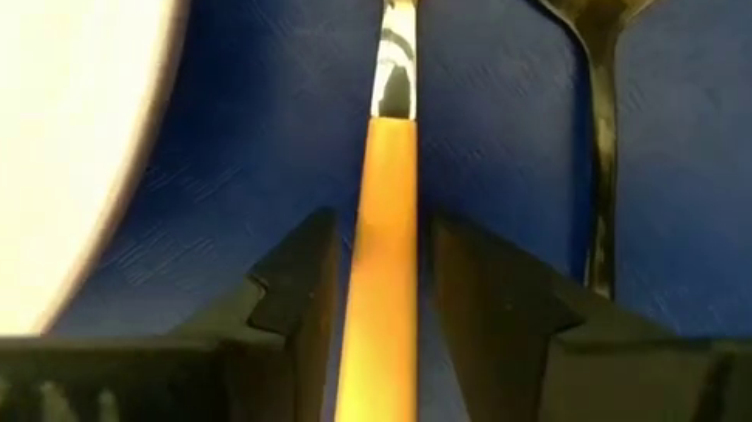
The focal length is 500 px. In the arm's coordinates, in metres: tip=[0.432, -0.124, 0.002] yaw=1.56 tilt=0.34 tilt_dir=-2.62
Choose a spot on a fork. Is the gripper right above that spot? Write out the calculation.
Fork: pixel (382, 159)
Going straight down, the gripper lands at: (391, 231)
Gap right in the picture ≈ -0.002 m
Gap up in the picture ≈ 0.016 m
Picture right, in the arm's axes = (cos(yaw), sin(yaw)) = (cos(1.56), sin(1.56)) = (0.011, 1.000)
Picture up, in the arm's axes = (-sin(yaw), cos(yaw)) = (-1.000, 0.011)
Move = gap right × picture right + gap up × picture up = -0.002 × (0.011, 1.000) + 0.016 × (-1.000, 0.011) = (-0.016, -0.002) m
Goal = tip + move = (0.432, -0.124) + (-0.016, -0.002) = (0.416, -0.126) m
Length of the move = √((-0.016)² + (-0.002)²) = 0.016 m
Lined up (within 0.02 m)? 0.016 < 0.02, so yes
